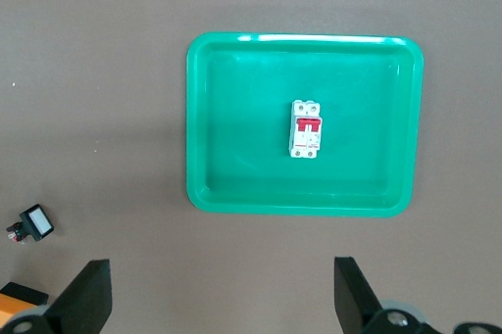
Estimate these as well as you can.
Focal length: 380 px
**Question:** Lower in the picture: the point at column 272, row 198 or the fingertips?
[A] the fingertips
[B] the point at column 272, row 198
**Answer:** [A]

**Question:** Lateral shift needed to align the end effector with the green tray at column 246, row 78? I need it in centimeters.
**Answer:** 1.3cm right

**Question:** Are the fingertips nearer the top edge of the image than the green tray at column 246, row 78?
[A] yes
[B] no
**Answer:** [B]

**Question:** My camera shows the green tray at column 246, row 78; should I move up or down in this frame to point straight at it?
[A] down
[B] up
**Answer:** [B]

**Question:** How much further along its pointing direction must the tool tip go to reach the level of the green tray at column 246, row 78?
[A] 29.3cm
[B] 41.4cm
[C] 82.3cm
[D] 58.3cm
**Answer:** [B]

